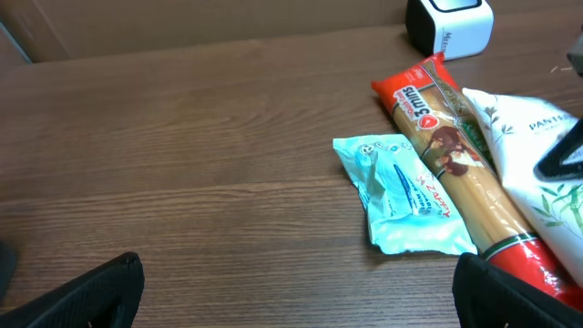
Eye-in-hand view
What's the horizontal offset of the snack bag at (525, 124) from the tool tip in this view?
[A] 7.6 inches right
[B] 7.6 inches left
[A]
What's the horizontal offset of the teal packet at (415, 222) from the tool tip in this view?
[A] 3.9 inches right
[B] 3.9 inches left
[A]
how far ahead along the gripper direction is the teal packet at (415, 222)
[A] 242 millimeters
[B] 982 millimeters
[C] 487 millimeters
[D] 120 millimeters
[D]
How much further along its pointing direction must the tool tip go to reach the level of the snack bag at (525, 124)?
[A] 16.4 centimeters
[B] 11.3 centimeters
[A]
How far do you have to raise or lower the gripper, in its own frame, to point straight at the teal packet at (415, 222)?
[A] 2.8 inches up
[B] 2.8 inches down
[B]
